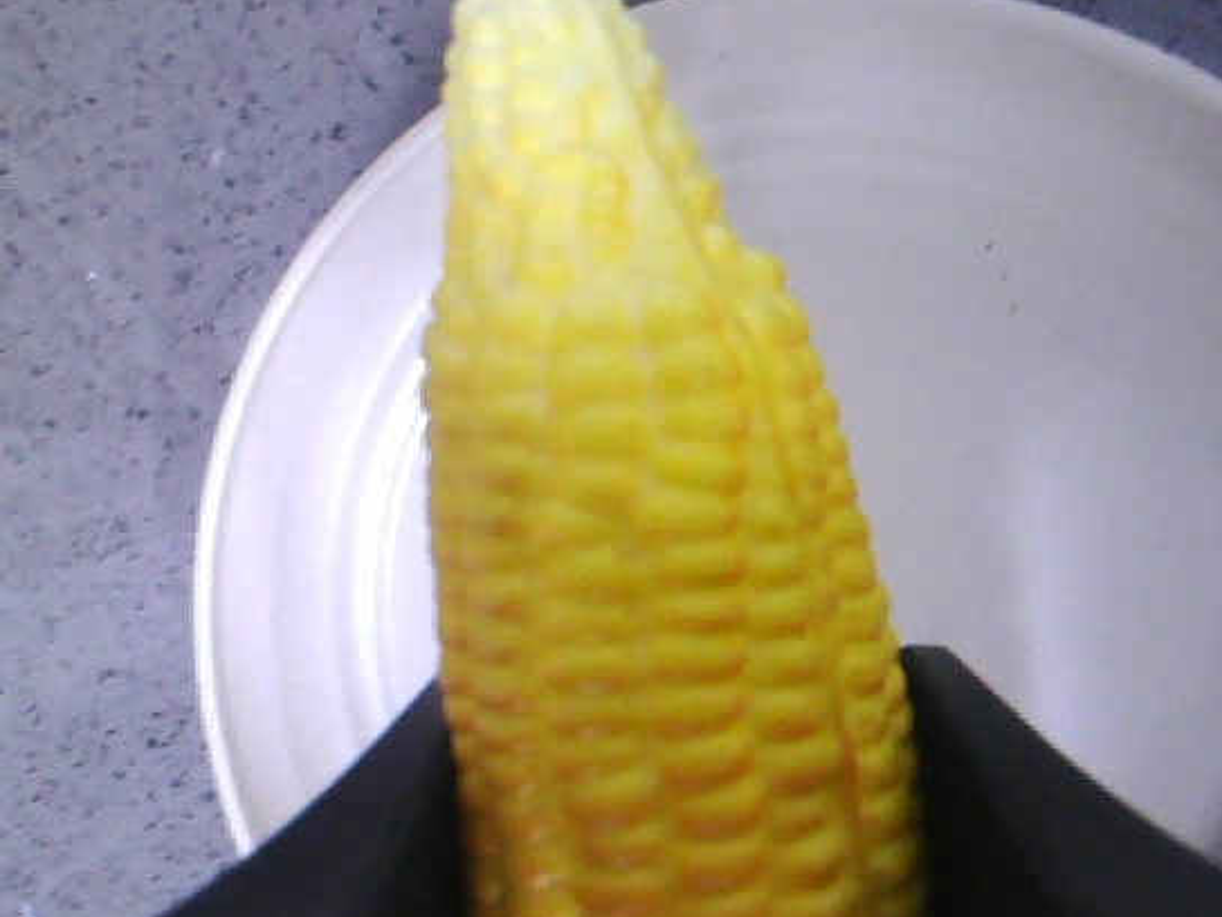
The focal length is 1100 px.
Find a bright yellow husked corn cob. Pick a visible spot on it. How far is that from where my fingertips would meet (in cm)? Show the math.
Where the fingertips would meet: pixel (694, 728), depth ≈ 12.0 cm
Bright yellow husked corn cob: pixel (677, 700), depth ≈ 8.7 cm
Forward = object depth − fingertip depth = 8.7 − 12.0 = -3.3 cm
Right of the fingertips ≈ -0.1 cm
Down from the fingertips ≈ -1.1 cm
Total distance = √(forward² + right² + down²) = √((-3.3)² + (-0.1)² + (-1.1)²) = 3.5 cm
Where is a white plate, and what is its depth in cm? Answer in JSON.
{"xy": [1131, 333], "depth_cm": 14.2}
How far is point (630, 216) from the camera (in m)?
0.094
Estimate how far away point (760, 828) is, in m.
0.088
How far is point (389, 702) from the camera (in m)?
0.197
